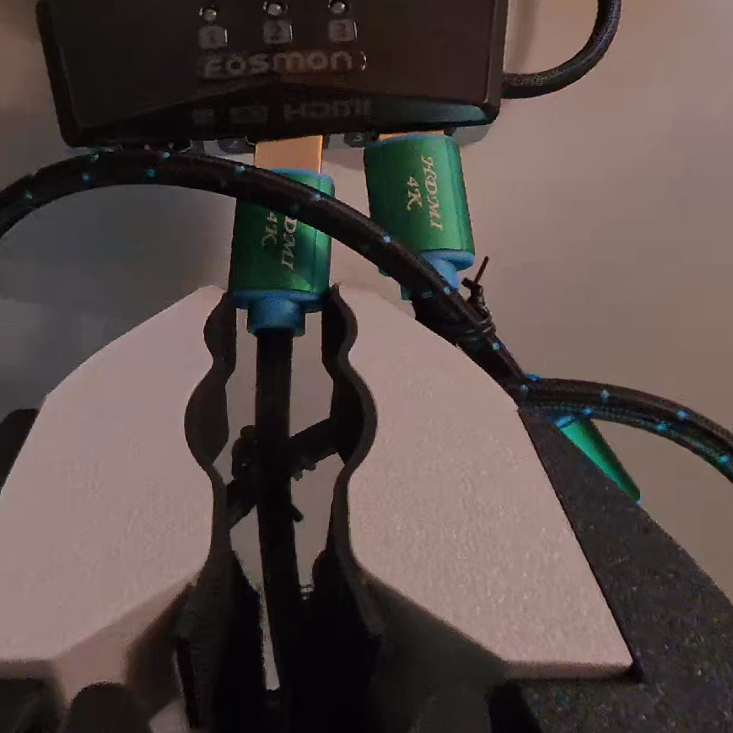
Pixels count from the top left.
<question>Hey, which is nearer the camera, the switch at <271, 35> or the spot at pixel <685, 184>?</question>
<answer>switch at <271, 35></answer>
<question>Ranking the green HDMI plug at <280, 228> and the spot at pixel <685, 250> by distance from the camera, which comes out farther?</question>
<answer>spot at pixel <685, 250></answer>
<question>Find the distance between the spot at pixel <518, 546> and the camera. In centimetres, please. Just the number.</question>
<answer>7.9</answer>
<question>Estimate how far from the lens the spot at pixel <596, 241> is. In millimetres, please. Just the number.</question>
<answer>267</answer>
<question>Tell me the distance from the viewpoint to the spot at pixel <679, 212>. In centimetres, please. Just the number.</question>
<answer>28.9</answer>
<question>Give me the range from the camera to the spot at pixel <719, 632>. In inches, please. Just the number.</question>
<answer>2.9</answer>
